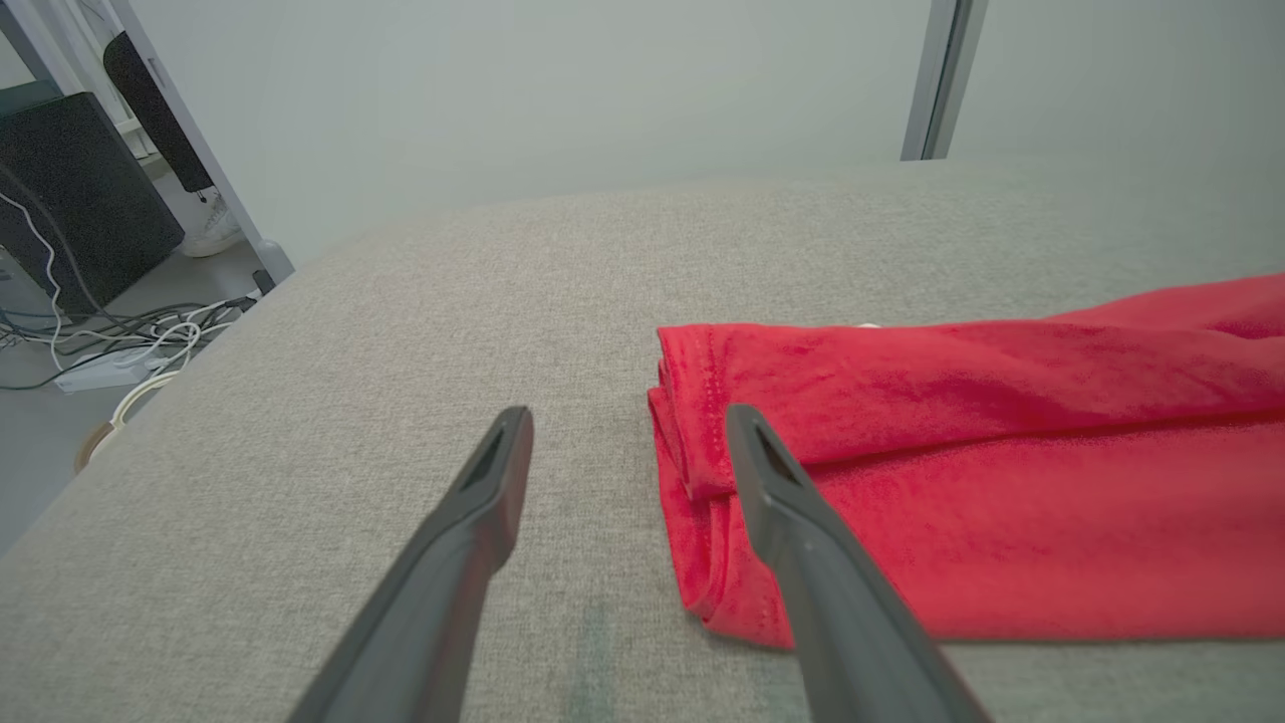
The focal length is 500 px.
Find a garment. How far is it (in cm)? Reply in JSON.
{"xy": [1041, 458], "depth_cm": 15.3}
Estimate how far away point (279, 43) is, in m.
0.565
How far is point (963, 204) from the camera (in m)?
0.300
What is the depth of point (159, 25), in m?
0.551
